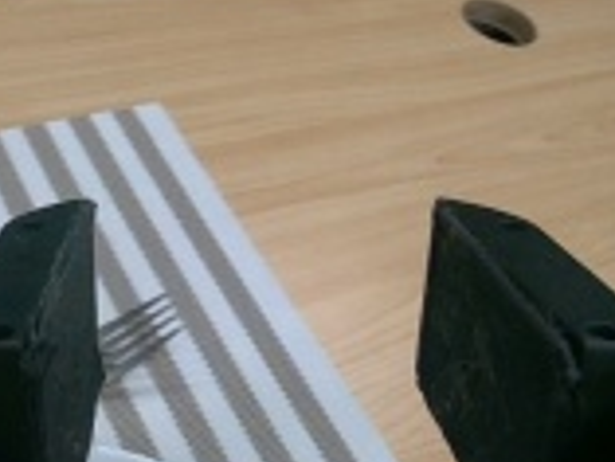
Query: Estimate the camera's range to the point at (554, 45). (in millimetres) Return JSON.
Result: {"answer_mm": 558}
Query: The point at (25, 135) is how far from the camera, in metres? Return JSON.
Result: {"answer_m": 0.384}
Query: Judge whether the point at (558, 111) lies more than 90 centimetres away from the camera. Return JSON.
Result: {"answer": false}
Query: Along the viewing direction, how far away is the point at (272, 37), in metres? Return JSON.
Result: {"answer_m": 0.487}
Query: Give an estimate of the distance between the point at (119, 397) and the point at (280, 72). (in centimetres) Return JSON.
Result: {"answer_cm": 22.4}
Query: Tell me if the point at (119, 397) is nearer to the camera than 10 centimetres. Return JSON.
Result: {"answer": false}
